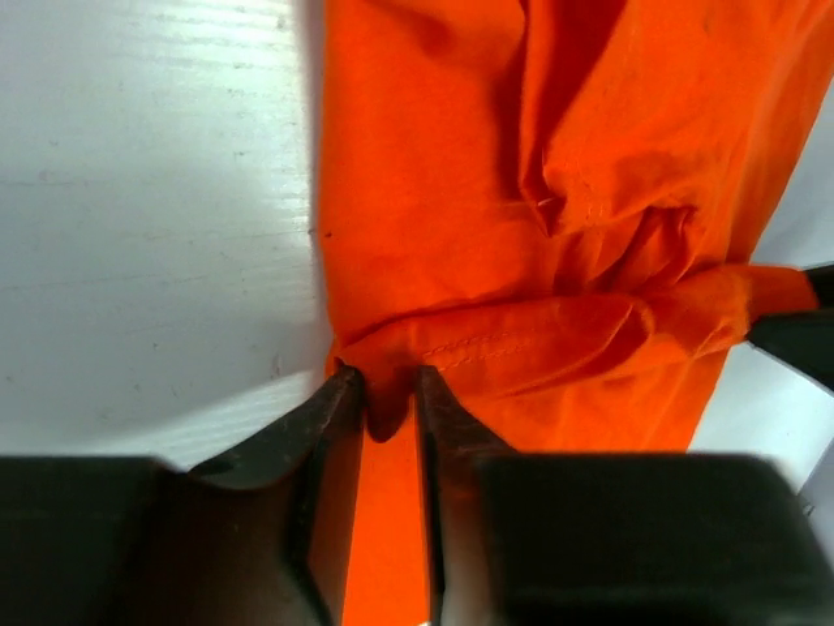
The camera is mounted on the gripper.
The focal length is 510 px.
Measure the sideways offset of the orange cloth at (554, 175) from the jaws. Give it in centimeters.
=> Right by 4.5 centimeters.
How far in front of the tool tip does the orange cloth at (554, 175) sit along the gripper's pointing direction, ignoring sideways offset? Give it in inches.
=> 1.4 inches.
